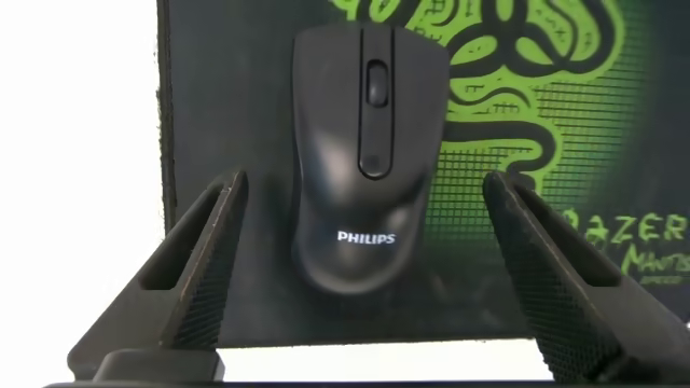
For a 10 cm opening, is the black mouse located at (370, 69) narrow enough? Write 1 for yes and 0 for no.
1

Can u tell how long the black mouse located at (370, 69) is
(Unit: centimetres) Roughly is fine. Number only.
10

